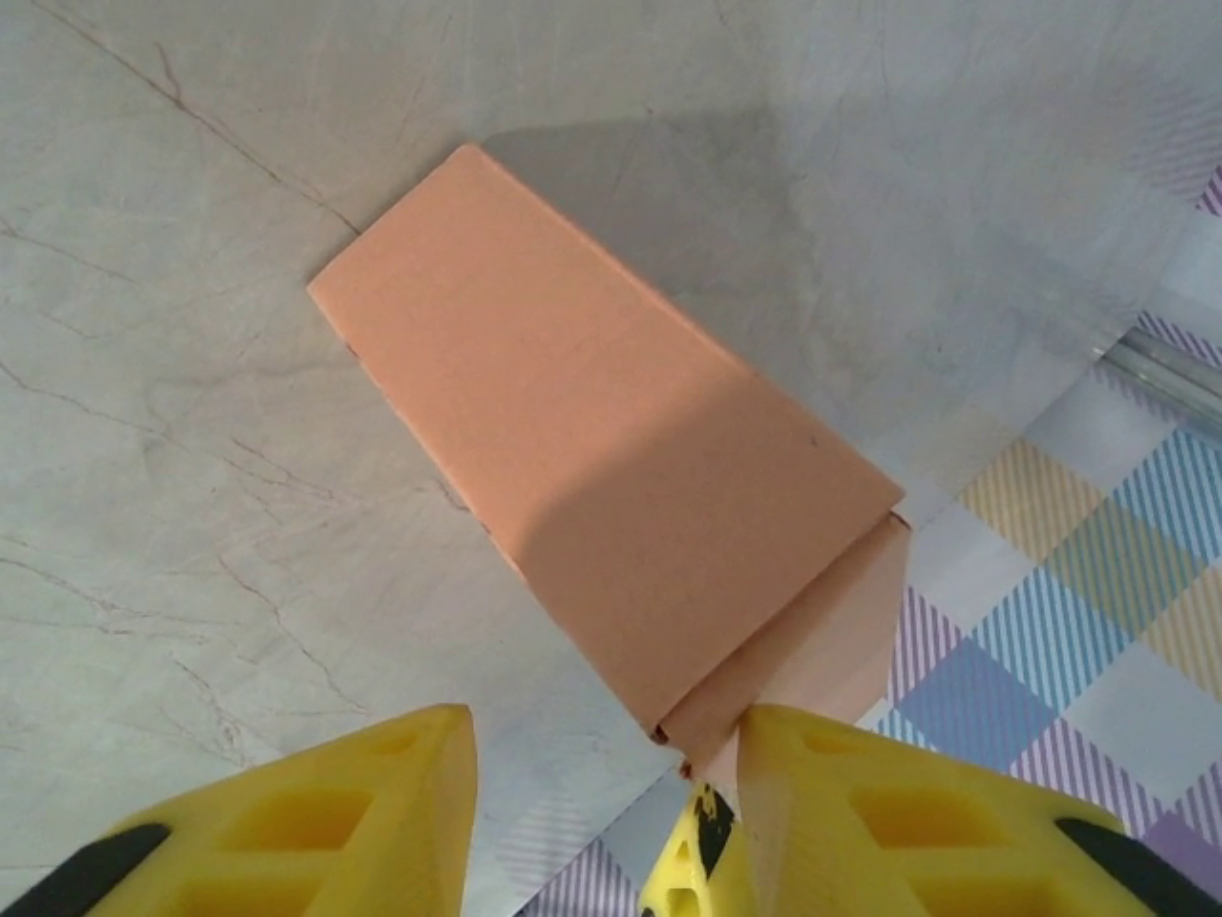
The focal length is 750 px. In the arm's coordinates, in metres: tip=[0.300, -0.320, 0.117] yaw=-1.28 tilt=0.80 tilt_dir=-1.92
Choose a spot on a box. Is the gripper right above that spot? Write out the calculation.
Box: pixel (594, 459)
Where the gripper would land: (273, 342)
Error right in the picture: about 0.019 m
Error up in the picture: about 0.015 m (measured in the arm's xy plane; from this camera angle, the point appears below the landing spot)
Picture right, in the arm's axes = (cos(yaw), sin(yaw)) = (cos(-1.28), sin(-1.28)) = (0.287, -0.958)
Picture up, in the arm's axes = (-sin(yaw), cos(yaw)) = (0.958, 0.287)
Move = error right * picture right + error up * picture up = 0.019 * (0.287, -0.958) + 0.015 * (0.958, 0.287) = (0.020, -0.014) m
Target = tip + move = (0.300, -0.320) + (0.020, -0.014) = (0.320, -0.334) m
Distance to move = sqrt(0.020^2 + (-0.014)^2) = 0.024 m
Lined up (within 0.02 m)? 0.024 >= 0.02, so no
